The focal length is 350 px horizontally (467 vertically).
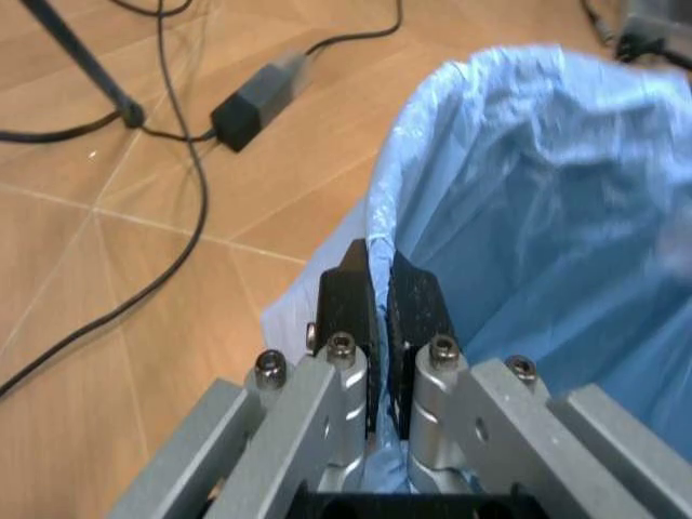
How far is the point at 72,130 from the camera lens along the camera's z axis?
52.4 cm

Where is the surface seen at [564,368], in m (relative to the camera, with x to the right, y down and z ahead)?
(0.136, 0.050, 0.214)

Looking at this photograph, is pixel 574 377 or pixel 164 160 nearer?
pixel 574 377

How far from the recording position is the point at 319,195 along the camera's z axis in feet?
1.545

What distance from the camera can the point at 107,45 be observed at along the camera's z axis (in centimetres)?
62.8

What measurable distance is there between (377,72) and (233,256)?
34.0 centimetres

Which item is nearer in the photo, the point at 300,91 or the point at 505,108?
the point at 505,108

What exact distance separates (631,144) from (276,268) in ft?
1.120

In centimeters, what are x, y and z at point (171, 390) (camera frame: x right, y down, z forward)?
(-17.9, 10.1, 35.7)

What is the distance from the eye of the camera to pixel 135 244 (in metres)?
0.437

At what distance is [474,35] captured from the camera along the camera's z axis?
634 mm

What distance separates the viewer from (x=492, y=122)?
0.492ft

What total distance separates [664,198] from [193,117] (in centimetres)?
56.0

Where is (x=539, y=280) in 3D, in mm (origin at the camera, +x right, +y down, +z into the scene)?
(115, 9, 206)

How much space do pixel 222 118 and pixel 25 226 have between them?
0.274 metres

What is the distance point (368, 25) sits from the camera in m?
0.648

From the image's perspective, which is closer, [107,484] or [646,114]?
[646,114]

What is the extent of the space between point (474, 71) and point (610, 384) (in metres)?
0.160

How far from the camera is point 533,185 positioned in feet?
0.571

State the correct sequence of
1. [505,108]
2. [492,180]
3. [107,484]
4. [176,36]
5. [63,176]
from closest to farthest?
1. [505,108]
2. [492,180]
3. [107,484]
4. [63,176]
5. [176,36]

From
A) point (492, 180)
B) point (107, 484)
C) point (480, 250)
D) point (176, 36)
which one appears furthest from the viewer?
point (176, 36)

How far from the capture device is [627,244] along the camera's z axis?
0.584 feet

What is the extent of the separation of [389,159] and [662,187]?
13.8 cm
